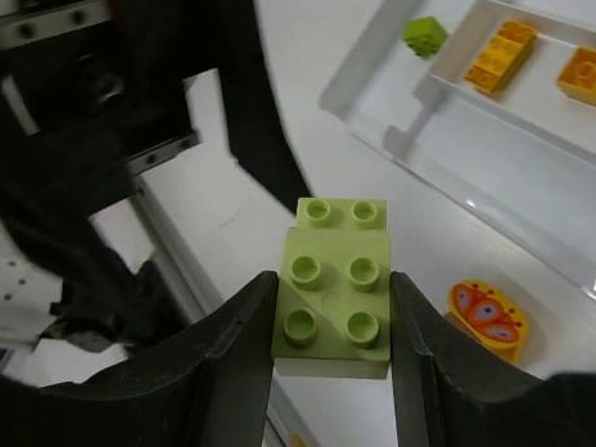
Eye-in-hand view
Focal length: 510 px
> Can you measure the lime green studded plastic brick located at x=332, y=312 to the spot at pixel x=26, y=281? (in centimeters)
47 cm
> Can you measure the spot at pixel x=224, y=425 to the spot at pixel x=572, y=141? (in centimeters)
35 cm
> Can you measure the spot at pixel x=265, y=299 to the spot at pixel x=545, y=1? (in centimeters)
42 cm
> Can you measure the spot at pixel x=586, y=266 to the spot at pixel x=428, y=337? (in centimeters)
30 cm
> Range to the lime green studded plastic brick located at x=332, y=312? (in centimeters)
It's roughly 14 cm from the lens.
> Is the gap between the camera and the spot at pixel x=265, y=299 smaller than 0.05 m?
Nope.
